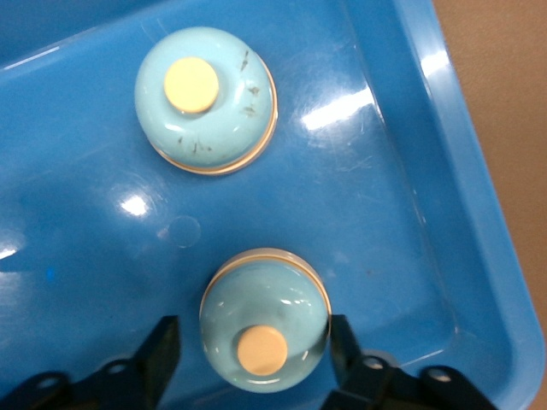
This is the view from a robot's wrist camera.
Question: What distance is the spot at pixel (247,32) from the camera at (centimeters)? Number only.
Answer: 16.3

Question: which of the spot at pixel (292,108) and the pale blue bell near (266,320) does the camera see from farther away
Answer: spot at pixel (292,108)

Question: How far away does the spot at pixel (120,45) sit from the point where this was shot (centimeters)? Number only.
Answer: 16.3

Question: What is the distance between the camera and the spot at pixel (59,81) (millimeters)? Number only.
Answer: 165

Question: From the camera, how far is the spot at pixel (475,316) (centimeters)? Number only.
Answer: 15.6

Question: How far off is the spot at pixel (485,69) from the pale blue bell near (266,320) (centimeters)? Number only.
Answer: 16.4

